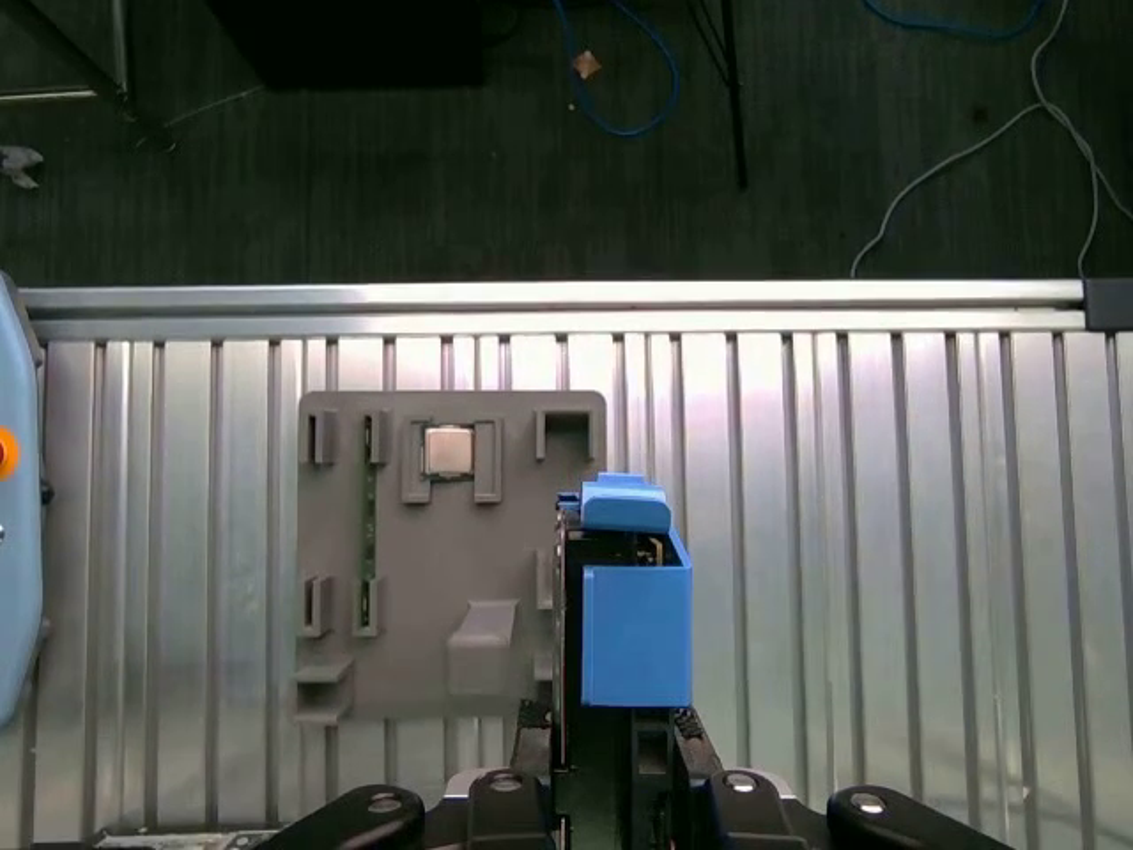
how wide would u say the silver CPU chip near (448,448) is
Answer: 3.1 cm
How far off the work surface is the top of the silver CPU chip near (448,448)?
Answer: 1.9 cm
